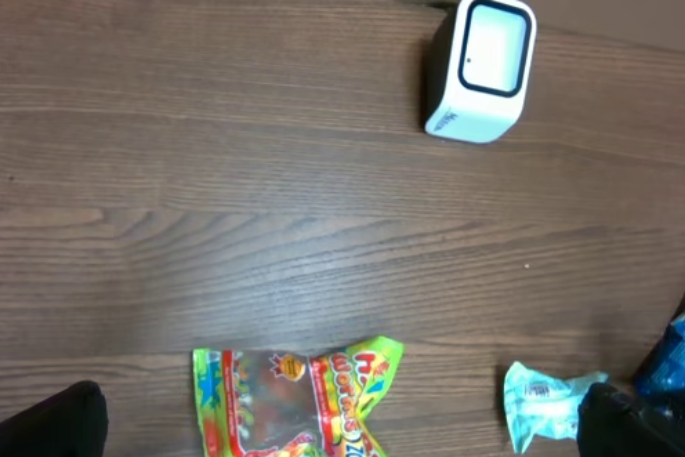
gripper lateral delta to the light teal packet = right by 200 mm
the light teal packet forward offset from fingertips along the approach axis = 257 mm
